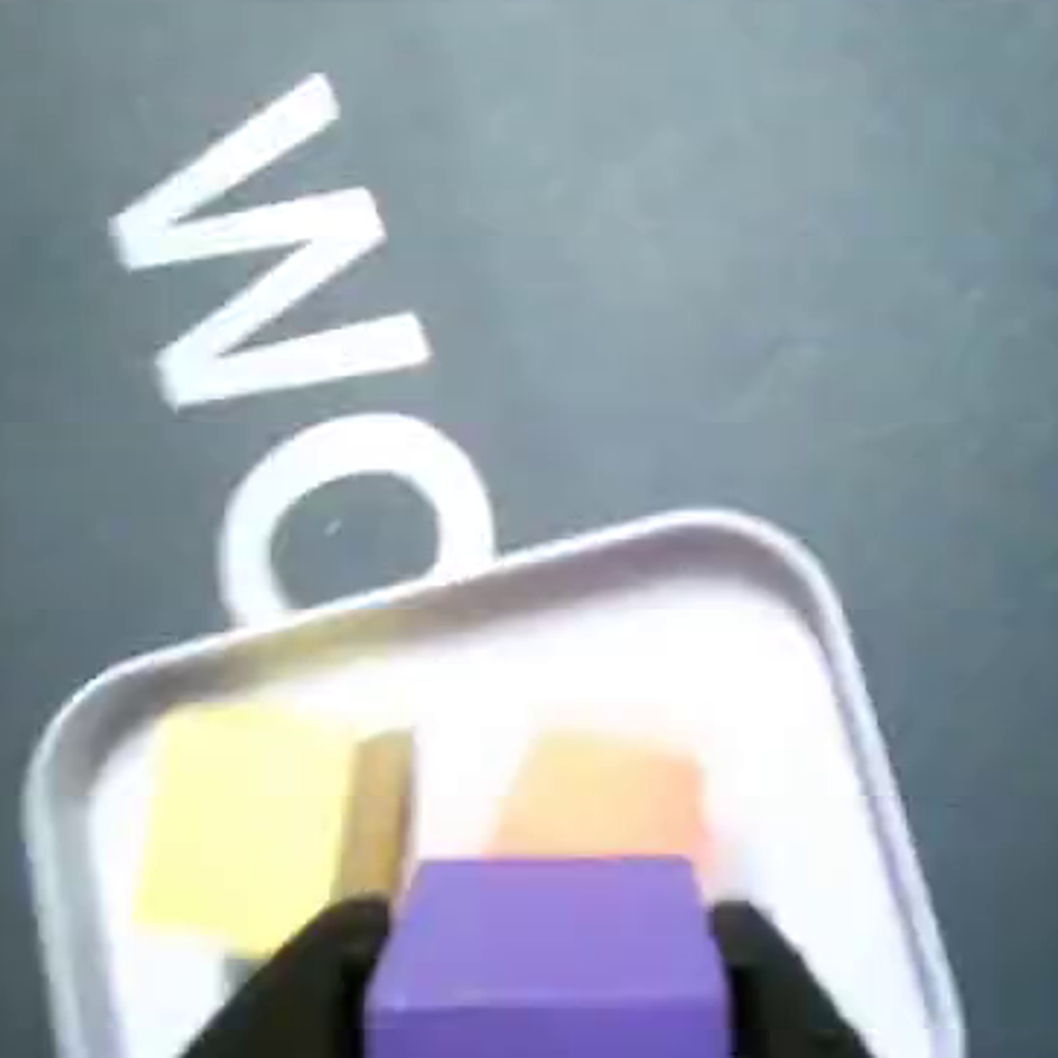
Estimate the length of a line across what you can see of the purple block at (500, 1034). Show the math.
Actual span ≈ 3.1 cm
Opposite edges: (365, 1034), (733, 1034)
Span in pixels = 733 - 365 = 368 px
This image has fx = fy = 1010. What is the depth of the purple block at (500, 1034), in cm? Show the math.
Distance from the camera = focal length * actual span / span in pixels = 1010 * 3.1 / 368 = 8.5 cm
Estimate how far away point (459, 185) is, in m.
0.164
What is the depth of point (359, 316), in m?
0.164
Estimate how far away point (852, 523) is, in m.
0.149
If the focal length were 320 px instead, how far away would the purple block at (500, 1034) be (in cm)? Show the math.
Distance from the camera = focal length * actual span / span in pixels = 320 * 3.1 / 368 = 2.7 cm
